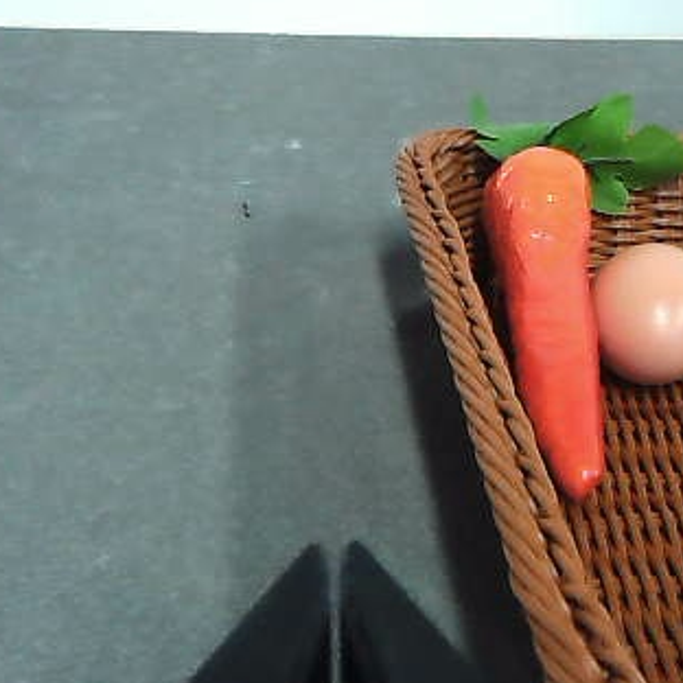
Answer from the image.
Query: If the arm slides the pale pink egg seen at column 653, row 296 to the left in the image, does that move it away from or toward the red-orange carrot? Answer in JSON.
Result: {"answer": "toward"}
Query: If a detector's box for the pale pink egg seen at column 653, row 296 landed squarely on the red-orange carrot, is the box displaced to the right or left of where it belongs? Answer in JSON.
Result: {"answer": "left"}
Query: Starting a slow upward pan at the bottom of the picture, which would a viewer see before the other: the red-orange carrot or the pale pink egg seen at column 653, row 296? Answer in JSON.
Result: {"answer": "the pale pink egg"}
